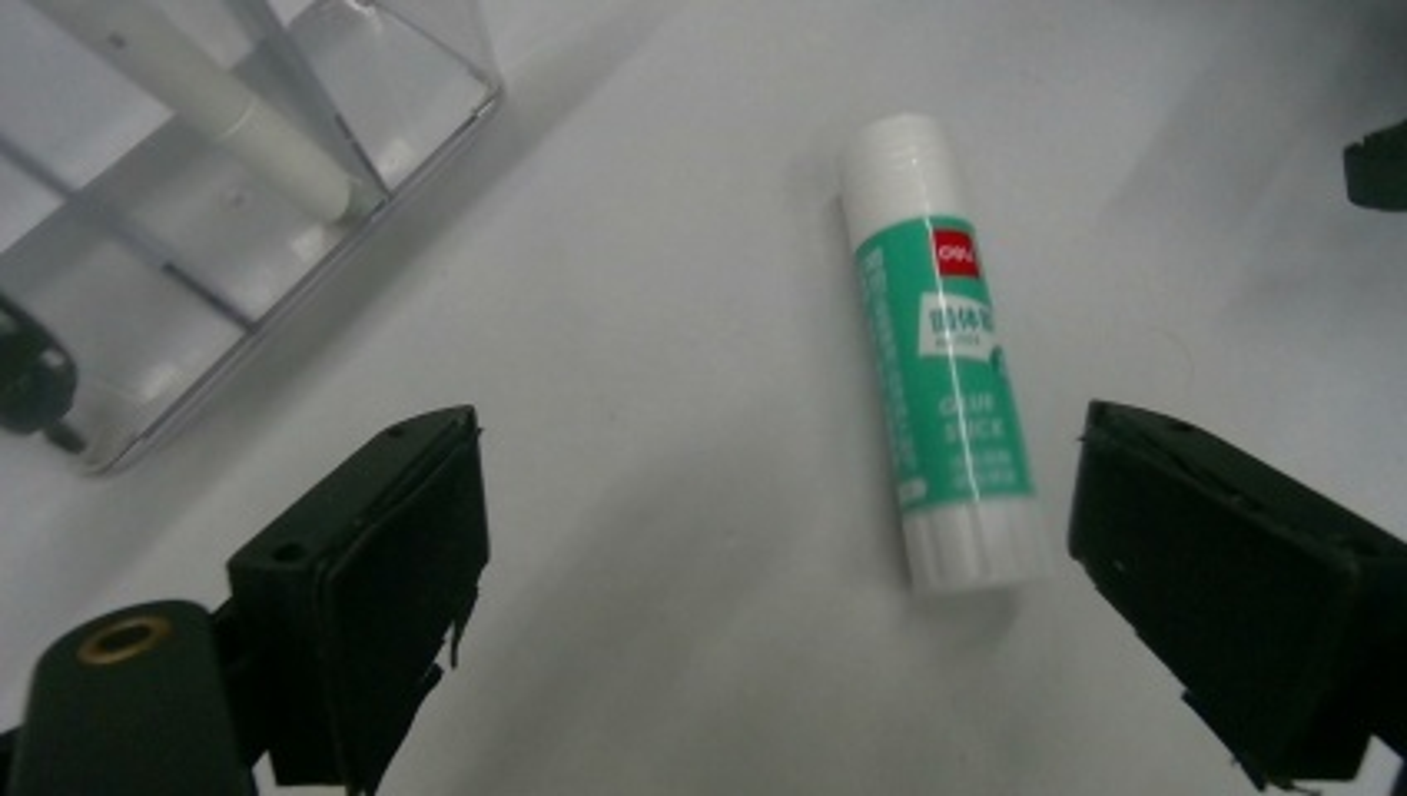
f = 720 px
1. How far away from the viewer does the white pen sit (inches)? Round it. Answer in a sentence.
Along the camera's viewing axis, the white pen is 5 in out.
2. What width must the gripper clear to close on the green-and-white glue stick (inches)? Round it. Answer in a sentence.
Measured across, the green-and-white glue stick comes to 1 in.
3. Measure the white pen at pixel (233, 111) to the green-and-white glue stick at pixel (937, 349), straight line. I need it in inches. Round it. Answer in a sentence.
The real-world distance between the white pen and the green-and-white glue stick is approximately 5 in.
